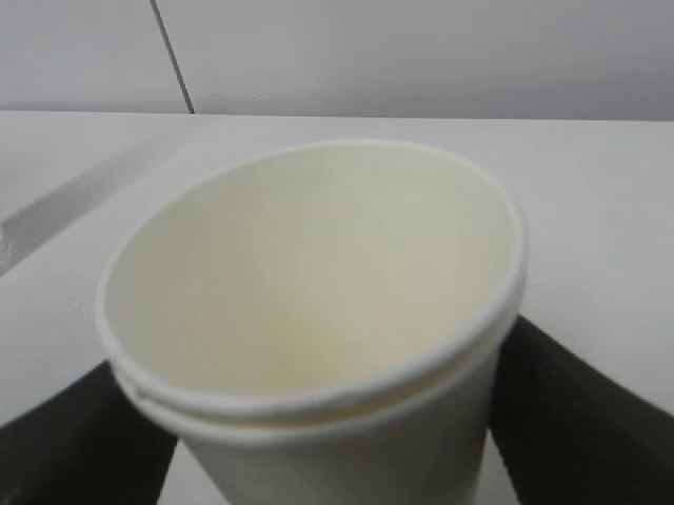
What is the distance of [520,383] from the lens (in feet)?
0.322

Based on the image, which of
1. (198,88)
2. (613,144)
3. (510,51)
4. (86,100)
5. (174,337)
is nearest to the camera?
(174,337)

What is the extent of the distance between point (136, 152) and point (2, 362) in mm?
232

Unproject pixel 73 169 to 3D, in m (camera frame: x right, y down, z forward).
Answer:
(-0.215, -0.051, 0.421)

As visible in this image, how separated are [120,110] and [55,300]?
34.3 centimetres

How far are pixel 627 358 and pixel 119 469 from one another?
147 millimetres

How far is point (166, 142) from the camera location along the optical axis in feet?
1.407

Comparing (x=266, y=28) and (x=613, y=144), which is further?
(x=266, y=28)

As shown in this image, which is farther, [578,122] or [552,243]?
[578,122]

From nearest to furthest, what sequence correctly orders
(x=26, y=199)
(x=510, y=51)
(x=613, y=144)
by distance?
(x=613, y=144) < (x=510, y=51) < (x=26, y=199)

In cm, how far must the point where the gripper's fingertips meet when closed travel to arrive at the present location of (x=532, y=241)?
13.1

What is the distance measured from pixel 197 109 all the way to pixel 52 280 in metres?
0.259

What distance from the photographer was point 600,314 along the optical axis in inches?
7.04

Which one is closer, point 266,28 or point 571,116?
point 571,116

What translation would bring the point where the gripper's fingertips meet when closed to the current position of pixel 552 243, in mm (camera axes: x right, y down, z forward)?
(90, -21, 95)

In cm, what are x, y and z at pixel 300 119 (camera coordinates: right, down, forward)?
(-3.1, -9.0, 40.8)

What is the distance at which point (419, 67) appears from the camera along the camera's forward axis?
0.371 meters

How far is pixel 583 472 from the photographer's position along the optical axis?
76 mm

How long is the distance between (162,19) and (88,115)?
160mm

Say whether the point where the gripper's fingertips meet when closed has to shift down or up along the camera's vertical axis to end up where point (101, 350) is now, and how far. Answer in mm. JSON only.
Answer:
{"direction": "down", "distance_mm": 25}

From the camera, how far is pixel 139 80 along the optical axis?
0.511 meters

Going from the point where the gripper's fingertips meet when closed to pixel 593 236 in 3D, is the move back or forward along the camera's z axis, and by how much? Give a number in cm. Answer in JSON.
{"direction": "forward", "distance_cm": 9.3}

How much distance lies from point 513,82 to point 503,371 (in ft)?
0.940

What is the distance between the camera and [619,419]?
0.075 m

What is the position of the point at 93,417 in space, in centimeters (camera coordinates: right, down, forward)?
(-3.7, 2.8, 7.8)

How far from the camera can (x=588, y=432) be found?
0.075 meters

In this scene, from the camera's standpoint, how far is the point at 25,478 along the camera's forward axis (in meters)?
0.063
